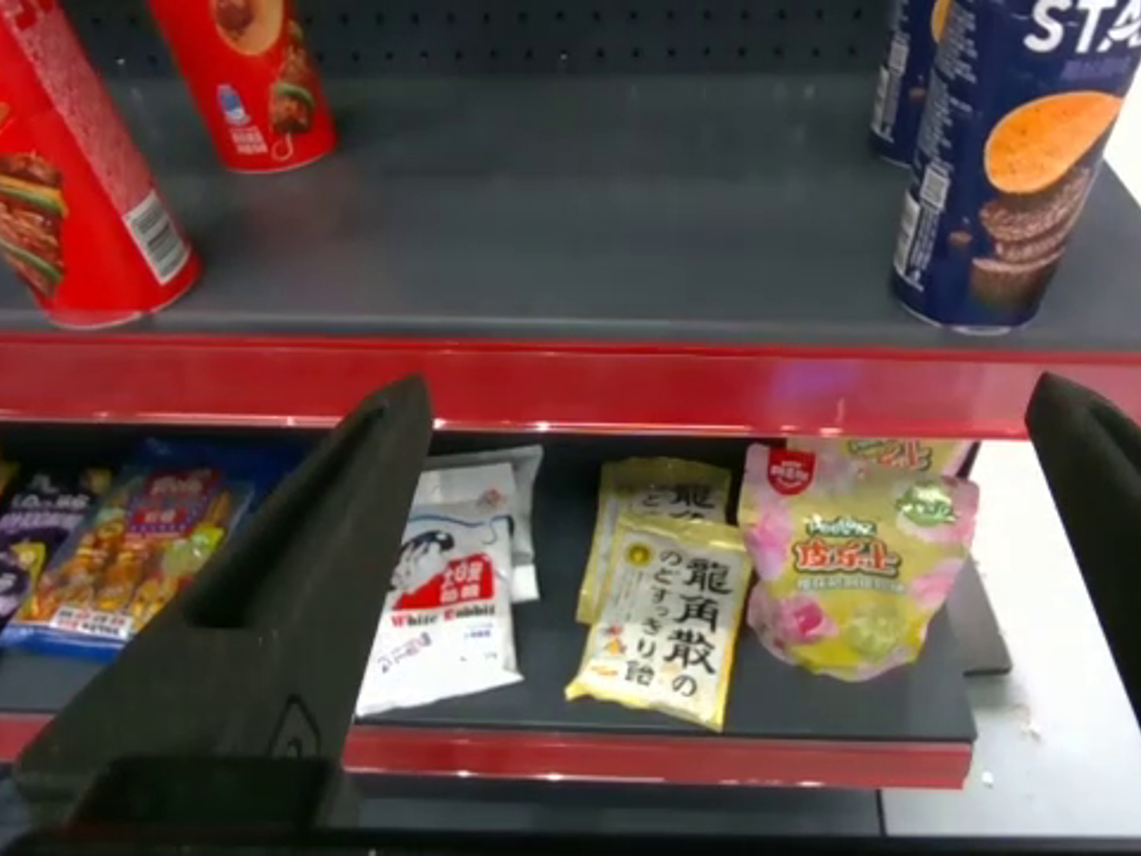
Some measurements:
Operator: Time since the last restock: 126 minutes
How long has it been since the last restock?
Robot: It has been 126 minutes since the last restock.
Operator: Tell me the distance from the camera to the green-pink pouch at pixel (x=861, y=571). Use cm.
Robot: 61.5 cm
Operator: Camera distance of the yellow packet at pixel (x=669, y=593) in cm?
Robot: 71.4 cm
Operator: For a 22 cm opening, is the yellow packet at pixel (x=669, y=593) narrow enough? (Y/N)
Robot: Y
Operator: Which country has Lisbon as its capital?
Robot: Portugal
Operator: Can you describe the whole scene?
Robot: Two dark shelves with red front edges hold packaged snacks and sweets. Red and dark blue canisters stand on the upper shelf, and colourful bags and packets are on the lower one. Dark gripper fingers reach in from the left and right sides.
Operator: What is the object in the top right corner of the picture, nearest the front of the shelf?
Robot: A dark blue snack canister
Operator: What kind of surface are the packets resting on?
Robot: A dark grey shelf
